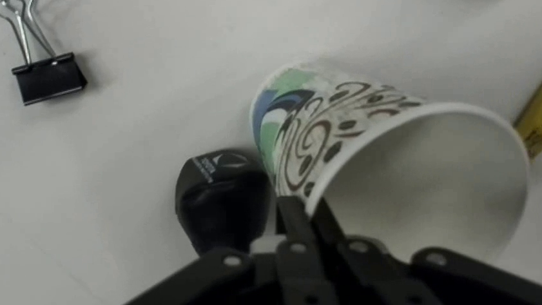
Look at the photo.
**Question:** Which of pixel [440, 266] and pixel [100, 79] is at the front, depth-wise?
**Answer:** pixel [440, 266]

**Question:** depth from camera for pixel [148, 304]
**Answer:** 100 mm

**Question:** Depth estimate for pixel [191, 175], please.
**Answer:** 268 mm

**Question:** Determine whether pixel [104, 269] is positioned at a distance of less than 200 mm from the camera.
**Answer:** no

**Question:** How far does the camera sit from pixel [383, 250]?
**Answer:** 131 mm

